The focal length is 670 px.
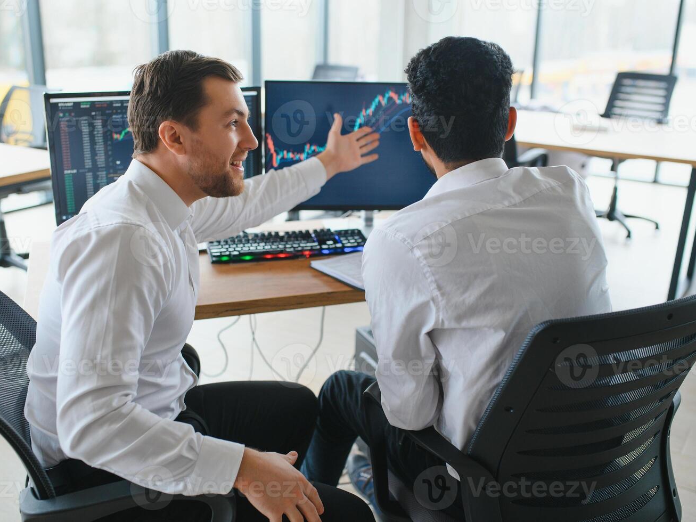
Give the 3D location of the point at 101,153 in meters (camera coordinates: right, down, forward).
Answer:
(-0.68, -0.30, 1.82)

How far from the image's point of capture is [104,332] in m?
1.01

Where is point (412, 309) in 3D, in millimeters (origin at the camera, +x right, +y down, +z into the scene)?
(109, 82, 1119)

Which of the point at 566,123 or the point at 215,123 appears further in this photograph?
the point at 566,123

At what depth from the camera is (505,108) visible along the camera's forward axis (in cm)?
123

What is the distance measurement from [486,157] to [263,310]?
2.25ft

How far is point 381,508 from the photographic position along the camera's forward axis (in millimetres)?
1312

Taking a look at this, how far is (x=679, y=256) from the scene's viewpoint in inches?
131

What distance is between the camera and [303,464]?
69.4 inches

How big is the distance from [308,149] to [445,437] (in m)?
1.07

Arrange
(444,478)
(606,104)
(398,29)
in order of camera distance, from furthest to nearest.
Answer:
(398,29), (606,104), (444,478)

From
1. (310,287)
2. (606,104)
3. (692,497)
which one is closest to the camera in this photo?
(310,287)

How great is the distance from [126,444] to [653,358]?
0.80 meters

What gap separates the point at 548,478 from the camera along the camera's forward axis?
3.62 feet

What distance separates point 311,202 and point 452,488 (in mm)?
1082

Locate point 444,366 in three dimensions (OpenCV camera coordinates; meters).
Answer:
(0.17, 0.19, 1.19)

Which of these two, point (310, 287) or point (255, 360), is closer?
point (310, 287)

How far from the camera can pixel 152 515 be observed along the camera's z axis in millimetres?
1130

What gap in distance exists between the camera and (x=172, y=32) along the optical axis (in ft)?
17.8

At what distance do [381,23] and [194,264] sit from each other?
6.08 m

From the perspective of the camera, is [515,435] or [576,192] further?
[576,192]

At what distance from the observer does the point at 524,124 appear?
4.23 m

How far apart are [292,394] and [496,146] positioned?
2.55 feet
